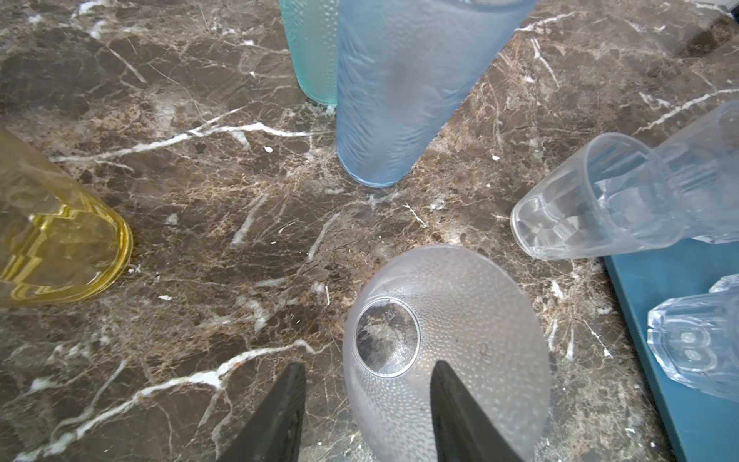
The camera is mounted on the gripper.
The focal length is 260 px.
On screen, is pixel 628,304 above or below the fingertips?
Above.
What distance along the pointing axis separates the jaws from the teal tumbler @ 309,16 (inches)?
5.3 inches.
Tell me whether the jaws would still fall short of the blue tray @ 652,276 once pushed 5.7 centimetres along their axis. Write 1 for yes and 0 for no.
1
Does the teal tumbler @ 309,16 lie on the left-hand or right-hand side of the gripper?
Left.
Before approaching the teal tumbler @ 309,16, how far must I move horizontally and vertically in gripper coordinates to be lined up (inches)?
Left: 1.4 inches, up: 4.9 inches.
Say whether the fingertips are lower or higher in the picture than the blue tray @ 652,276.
Lower.
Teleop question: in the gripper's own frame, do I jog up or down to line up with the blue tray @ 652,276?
Down.
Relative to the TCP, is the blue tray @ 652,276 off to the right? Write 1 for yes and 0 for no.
1
